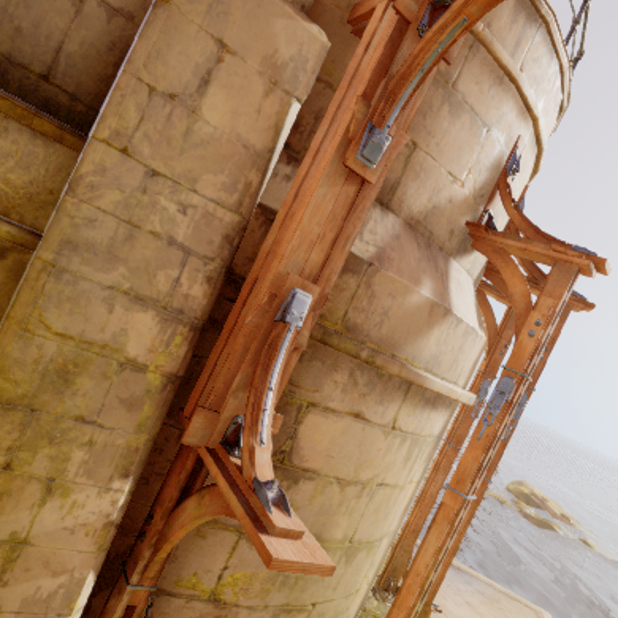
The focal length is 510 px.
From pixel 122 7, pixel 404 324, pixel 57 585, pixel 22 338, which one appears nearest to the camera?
pixel 22 338

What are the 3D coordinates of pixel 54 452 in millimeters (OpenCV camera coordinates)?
(-1530, 875, 3146)

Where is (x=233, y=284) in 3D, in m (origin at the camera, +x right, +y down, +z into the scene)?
(-0.54, -0.17, 3.76)

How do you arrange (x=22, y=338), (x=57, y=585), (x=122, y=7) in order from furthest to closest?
(x=122, y=7) > (x=57, y=585) > (x=22, y=338)

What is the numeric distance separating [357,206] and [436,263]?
63.4 inches

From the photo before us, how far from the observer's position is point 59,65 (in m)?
3.36

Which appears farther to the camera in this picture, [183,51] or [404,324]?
[404,324]

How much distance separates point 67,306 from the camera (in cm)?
310

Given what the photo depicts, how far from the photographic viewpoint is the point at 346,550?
4.73 m

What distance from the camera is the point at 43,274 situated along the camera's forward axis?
3033 millimetres

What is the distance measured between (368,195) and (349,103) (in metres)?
0.63

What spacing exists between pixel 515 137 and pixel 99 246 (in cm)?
424

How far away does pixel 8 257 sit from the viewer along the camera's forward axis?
328cm

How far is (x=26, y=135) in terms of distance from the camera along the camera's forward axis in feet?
10.5

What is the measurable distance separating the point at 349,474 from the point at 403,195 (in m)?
2.54

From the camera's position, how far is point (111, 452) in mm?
3306

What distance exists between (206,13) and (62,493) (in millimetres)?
3134

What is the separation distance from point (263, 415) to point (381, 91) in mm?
2176

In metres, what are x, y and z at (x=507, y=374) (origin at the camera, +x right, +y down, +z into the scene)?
(1.84, 0.61, 4.55)

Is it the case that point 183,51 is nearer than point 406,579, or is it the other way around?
point 183,51

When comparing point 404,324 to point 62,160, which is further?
point 404,324

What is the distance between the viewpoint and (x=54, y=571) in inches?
126

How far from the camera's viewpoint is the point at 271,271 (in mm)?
3423
